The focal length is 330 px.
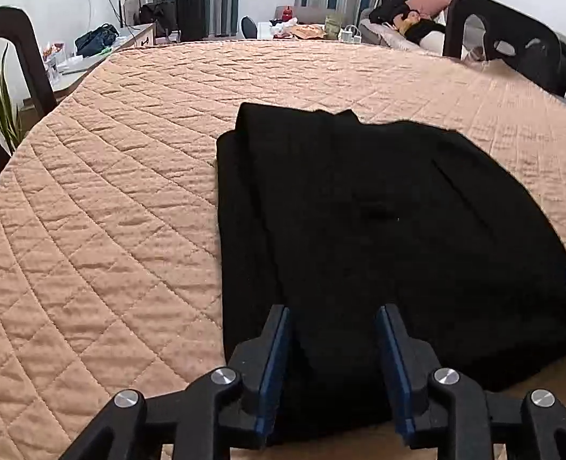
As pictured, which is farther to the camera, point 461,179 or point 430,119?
point 430,119

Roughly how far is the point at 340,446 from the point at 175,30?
398.8 cm

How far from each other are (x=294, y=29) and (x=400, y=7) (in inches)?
82.20

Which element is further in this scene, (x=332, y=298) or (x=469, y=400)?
(x=332, y=298)

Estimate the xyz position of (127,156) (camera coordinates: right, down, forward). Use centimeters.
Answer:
(-12.9, -5.9, 24.3)

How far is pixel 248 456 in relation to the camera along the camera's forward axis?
0.343 ft

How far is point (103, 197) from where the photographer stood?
20.7 centimetres

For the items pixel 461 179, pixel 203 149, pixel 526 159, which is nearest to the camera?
pixel 461 179

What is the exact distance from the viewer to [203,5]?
125.44 inches

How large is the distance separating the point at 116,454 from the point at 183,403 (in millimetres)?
22

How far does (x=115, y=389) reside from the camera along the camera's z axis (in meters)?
0.119

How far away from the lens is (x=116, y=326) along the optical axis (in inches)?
5.58

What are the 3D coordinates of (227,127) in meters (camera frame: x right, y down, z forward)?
(-0.050, -0.088, 0.276)

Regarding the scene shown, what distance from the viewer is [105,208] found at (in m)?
0.199

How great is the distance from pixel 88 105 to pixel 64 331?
0.300 metres

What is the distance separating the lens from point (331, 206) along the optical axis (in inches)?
6.78

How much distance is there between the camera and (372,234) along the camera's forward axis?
0.162 meters

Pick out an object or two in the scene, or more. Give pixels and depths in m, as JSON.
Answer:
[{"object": "black pants", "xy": [367, 224], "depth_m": 0.166}, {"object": "tan quilted table cover", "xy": [94, 234], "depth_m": 0.183}]
